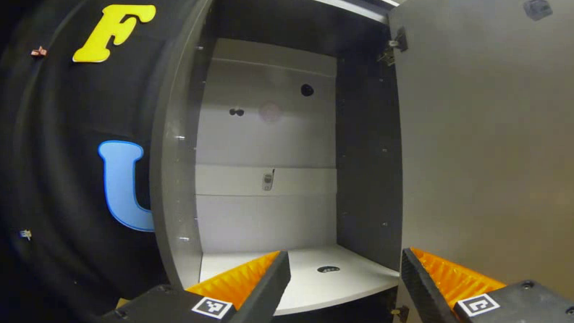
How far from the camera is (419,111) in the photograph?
1.031 feet

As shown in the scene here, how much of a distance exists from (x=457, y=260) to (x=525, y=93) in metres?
0.27

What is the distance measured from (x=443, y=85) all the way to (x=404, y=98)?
3.30 inches

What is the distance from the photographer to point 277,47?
0.57 meters

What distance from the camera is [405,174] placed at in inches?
13.75

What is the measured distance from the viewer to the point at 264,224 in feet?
1.84

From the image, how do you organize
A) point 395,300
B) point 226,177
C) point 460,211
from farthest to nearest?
point 226,177 > point 395,300 > point 460,211

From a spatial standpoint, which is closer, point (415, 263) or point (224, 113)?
point (415, 263)

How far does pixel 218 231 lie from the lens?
53.2 cm

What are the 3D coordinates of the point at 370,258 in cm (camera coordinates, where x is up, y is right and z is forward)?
(-24.9, 17.2, 45.0)

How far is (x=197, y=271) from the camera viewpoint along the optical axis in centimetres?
36.0

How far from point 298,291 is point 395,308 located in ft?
0.66

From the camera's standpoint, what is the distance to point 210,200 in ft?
1.73

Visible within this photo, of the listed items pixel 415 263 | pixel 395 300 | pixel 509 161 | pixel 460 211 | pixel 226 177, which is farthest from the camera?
pixel 226 177

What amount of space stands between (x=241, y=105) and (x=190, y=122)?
18.8 cm

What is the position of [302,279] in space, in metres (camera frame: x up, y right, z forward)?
(-0.256, 0.015, 0.391)

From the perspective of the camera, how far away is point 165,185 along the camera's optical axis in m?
0.24

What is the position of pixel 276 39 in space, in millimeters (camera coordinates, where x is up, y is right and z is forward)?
(351, -45, 523)

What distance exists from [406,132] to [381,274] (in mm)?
310

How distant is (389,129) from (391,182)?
0.377ft

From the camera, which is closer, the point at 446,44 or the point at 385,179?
the point at 446,44

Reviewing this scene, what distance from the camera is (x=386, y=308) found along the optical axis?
369mm

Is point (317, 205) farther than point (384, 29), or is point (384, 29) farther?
point (317, 205)
